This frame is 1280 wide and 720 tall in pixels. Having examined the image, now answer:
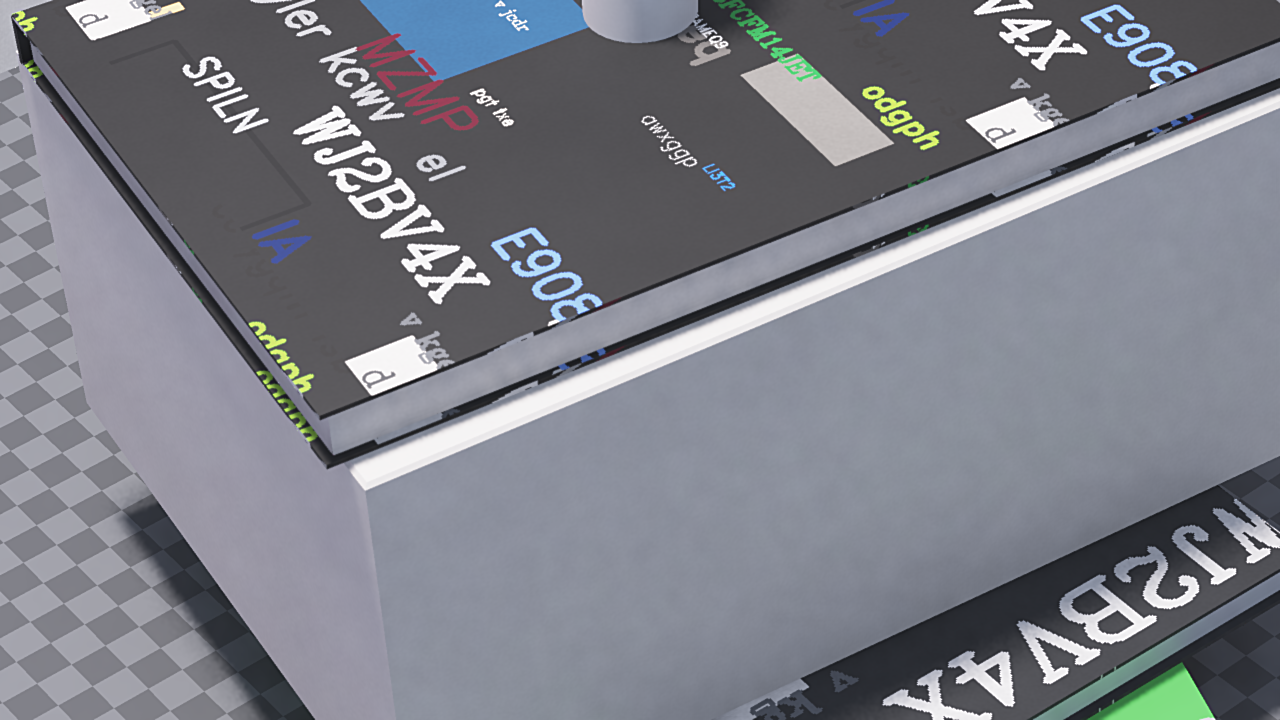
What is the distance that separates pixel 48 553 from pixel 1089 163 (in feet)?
0.811

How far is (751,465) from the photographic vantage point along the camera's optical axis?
23.62 inches

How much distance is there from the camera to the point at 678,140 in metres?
0.601

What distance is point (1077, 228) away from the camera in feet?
2.002

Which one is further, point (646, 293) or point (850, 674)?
point (850, 674)

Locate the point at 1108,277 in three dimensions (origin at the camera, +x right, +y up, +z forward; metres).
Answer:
(0.085, 0.015, 0.622)

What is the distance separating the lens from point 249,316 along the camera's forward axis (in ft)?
1.869

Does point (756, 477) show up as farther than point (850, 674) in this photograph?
No

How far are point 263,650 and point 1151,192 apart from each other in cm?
20.9

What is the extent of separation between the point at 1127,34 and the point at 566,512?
13.6 centimetres

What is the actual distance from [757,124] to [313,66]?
0.083 metres

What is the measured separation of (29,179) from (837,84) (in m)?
0.281

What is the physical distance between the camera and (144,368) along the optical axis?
2.151ft

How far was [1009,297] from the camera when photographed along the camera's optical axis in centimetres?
61.1

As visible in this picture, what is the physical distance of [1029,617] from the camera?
651 millimetres

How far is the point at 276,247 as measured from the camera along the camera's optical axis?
0.583 meters

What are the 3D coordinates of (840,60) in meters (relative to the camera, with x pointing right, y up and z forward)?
(0.036, 0.054, 0.617)

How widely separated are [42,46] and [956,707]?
208 mm

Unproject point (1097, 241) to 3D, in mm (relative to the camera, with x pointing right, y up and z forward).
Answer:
(82, 21, 615)

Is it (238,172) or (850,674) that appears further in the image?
(850,674)

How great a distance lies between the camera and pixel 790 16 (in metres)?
0.628
